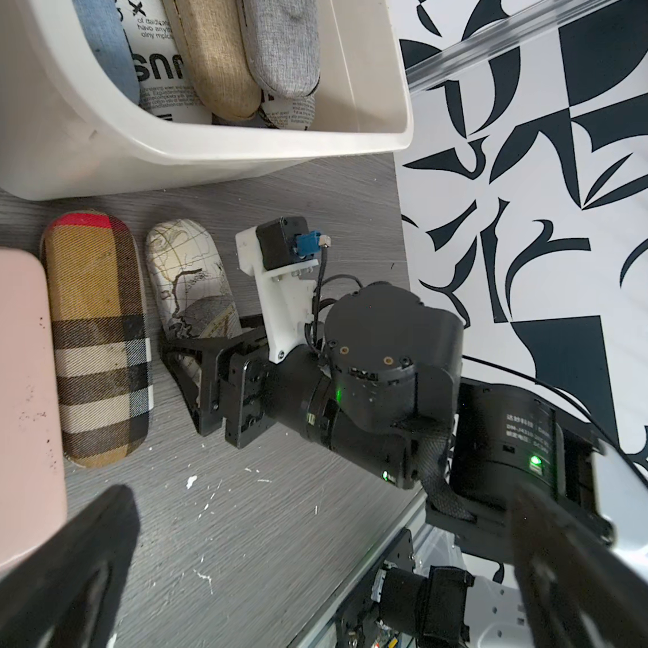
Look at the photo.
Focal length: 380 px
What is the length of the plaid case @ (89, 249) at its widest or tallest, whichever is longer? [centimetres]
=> 15.4
